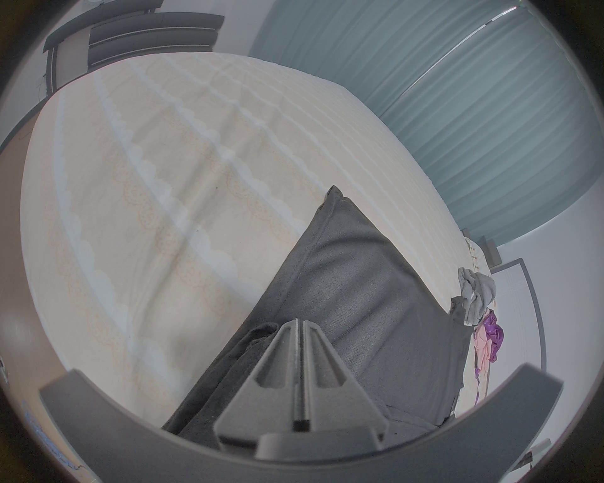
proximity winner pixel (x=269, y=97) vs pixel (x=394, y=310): Pixel (x=394, y=310).
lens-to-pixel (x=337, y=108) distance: 41.6 centimetres.
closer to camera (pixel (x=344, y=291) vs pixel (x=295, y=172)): Pixel (x=344, y=291).
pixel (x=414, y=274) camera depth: 21.2 centimetres.
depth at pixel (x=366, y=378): 12.0 centimetres.
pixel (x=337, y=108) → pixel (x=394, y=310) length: 55.6 centimetres.
